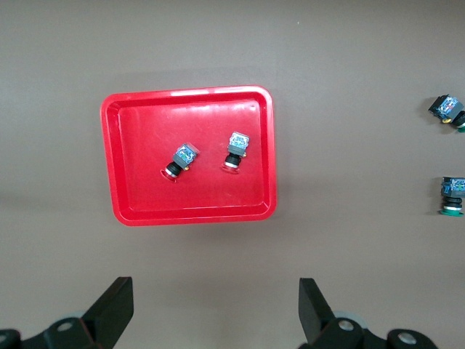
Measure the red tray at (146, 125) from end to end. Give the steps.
Physical span ≈ 32.8 cm
Opposite edges: (107, 160), (273, 151)
Span in the image = √((273 − 107)² + (160 − 151)²) = 166 px
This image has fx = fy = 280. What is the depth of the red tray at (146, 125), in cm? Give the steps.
Distance = focal length × physical span / span in the image = 280 × 32.8 / 166 = 55.3 cm
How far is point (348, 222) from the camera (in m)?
0.595
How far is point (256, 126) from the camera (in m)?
0.566
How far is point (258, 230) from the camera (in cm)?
60.2
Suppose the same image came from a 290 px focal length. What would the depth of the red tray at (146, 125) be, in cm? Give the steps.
Distance = focal length × physical span / span in the image = 290 × 32.8 / 166 = 57.3 cm
